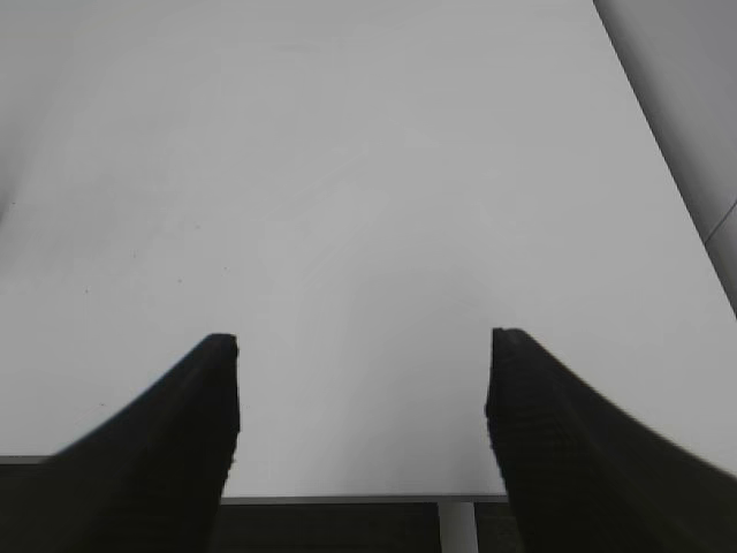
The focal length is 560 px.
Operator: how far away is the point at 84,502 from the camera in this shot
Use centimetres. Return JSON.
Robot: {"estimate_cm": 6.4}
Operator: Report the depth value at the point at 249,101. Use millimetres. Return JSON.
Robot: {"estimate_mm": 518}
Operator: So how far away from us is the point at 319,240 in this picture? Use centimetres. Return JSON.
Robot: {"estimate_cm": 42.7}
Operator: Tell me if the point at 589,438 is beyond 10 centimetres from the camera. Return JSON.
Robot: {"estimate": false}
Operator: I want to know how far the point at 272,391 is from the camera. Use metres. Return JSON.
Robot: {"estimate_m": 0.359}
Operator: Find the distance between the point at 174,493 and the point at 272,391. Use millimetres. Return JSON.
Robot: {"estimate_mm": 280}
